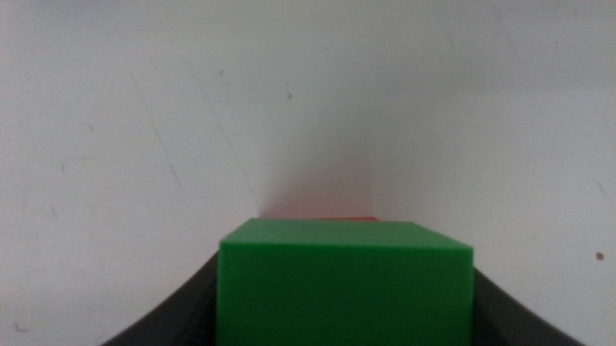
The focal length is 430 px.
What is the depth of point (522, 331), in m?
0.079
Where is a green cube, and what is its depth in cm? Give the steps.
Location: (330, 283)
Endpoints: (218, 282), (472, 282)
Size in the image = 472 - 218 = 254 px
Physical size ≈ 5.6 cm
Depth = focal length * physical size / size in the image = 430 * 5.6 / 254 = 9.5 cm
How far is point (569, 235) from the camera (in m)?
0.188
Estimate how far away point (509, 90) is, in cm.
18.6
